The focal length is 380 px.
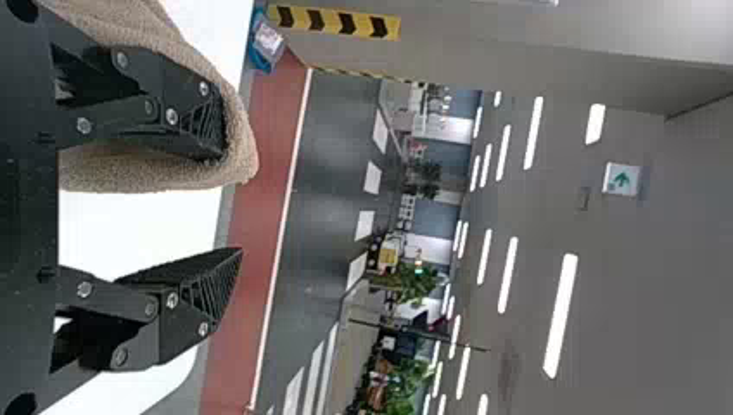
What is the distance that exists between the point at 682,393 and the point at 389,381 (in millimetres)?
11161

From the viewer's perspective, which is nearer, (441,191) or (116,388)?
(116,388)

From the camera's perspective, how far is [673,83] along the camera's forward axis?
2134 mm

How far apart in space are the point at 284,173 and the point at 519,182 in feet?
16.321

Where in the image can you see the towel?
(156, 177)

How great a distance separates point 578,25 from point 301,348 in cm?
416.4

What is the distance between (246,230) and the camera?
8.198 ft

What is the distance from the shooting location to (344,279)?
655.6cm

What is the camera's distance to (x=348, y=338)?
24.671 feet

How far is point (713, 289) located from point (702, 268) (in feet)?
0.434

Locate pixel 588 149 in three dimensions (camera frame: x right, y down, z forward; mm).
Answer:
(2272, -592, 3915)

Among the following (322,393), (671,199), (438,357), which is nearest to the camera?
(671,199)

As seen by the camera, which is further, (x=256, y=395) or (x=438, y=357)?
(x=438, y=357)

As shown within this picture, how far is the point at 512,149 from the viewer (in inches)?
304.60

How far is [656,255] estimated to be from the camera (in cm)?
251.8

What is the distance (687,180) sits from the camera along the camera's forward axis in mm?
2341

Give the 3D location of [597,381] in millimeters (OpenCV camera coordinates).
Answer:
(1782, 1388, 2943)

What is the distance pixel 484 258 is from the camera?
8.431 metres
